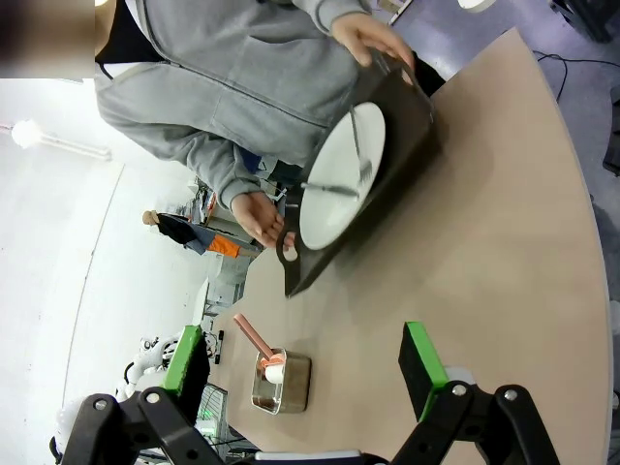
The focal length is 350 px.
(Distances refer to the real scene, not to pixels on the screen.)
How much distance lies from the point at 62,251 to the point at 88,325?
1.148 meters

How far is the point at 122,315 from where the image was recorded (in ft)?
14.874

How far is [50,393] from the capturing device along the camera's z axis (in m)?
3.621

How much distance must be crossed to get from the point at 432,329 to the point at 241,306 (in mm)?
980

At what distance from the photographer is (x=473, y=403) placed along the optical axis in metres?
0.089

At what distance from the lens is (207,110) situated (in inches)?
24.32

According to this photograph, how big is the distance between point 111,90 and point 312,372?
647 millimetres

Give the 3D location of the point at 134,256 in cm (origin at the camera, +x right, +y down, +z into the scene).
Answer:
(-264.3, 25.8, 480.8)

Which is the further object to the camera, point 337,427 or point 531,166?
point 337,427

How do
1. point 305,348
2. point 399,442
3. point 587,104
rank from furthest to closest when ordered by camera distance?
1. point 587,104
2. point 305,348
3. point 399,442

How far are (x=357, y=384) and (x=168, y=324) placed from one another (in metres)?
5.029

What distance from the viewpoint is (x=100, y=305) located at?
14.364ft

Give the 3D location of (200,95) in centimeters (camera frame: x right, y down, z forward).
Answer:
(-20.3, -26.3, 58.7)

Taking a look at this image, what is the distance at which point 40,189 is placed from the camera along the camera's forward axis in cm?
416.6

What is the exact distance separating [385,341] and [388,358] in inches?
1.08

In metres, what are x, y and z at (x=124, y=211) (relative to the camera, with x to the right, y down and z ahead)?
(-2.858, -0.419, 4.868)

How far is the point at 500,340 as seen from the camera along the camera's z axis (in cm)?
28.6

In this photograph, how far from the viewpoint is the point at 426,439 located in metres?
0.075

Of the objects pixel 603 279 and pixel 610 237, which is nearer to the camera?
pixel 603 279

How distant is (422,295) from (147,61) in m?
0.579

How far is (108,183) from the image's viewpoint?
15.734ft

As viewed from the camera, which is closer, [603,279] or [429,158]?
[603,279]

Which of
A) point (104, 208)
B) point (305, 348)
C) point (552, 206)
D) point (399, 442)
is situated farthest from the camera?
point (104, 208)
